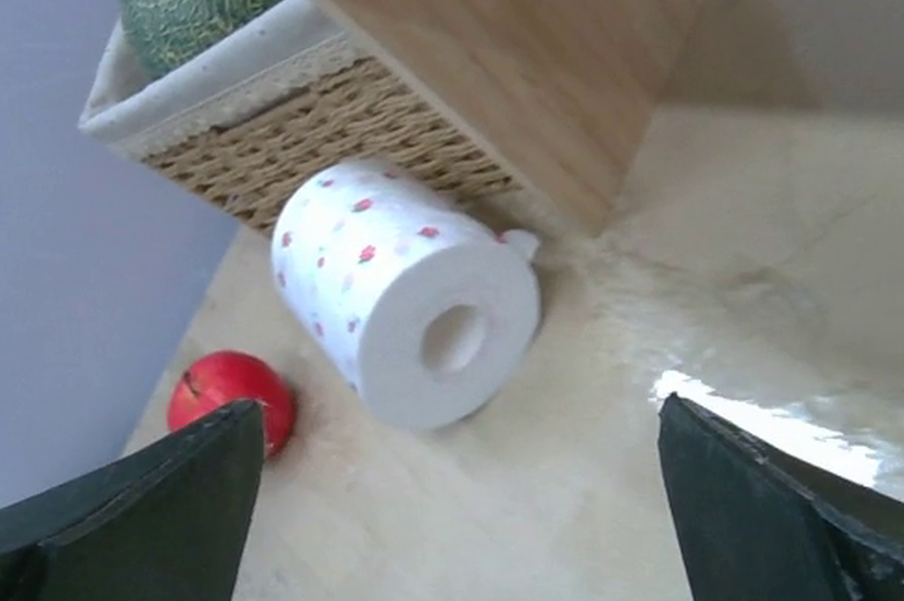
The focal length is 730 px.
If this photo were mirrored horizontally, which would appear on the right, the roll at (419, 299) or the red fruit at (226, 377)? The red fruit
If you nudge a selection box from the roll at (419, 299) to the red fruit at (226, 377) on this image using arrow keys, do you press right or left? Left
